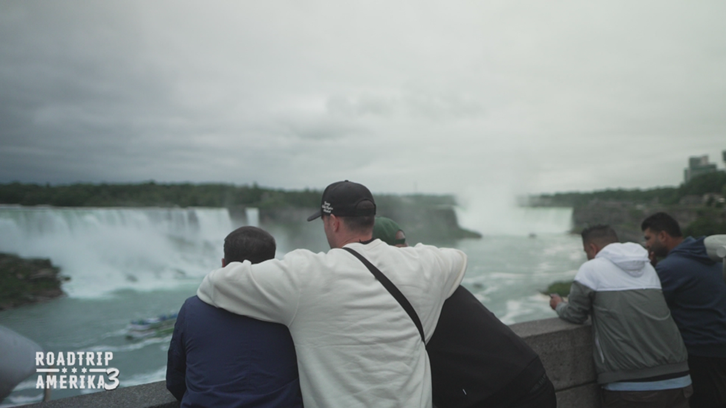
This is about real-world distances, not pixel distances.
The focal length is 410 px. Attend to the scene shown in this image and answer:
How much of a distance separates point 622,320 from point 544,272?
46.5 meters

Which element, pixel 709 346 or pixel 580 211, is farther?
pixel 580 211

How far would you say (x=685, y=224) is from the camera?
1122 centimetres

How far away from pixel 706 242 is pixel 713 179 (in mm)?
13072

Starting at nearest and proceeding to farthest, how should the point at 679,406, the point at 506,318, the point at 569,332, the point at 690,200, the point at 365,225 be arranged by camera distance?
the point at 365,225, the point at 679,406, the point at 569,332, the point at 690,200, the point at 506,318

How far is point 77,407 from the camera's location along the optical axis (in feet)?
7.14

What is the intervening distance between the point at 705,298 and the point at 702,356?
1.48 feet

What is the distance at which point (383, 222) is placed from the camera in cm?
251

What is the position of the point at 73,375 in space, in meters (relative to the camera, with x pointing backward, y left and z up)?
(-3.50, 2.48, -1.47)

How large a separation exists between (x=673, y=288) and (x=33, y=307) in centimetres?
4808

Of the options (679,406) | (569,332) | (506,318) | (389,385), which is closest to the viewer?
(389,385)

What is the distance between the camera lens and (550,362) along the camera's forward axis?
331cm

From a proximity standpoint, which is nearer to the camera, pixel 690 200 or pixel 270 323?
pixel 270 323

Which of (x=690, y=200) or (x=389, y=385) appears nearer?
(x=389, y=385)

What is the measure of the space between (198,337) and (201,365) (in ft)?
0.36

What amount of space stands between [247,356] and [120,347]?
29.5 meters

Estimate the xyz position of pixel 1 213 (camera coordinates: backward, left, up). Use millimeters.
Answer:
(-34938, 30966, -829)

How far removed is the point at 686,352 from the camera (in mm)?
2973

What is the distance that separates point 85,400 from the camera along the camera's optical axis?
2.23 m

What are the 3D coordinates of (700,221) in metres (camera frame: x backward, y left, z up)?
(-10.26, -8.48, -0.44)

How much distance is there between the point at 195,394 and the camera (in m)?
1.63

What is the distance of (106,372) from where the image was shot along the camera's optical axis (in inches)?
95.8

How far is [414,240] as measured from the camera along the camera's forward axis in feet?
101
